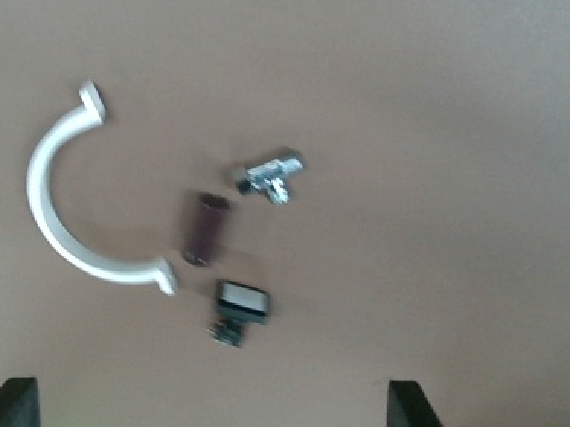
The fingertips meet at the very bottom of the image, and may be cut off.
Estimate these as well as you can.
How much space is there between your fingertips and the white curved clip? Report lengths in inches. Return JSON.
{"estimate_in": 14.6}
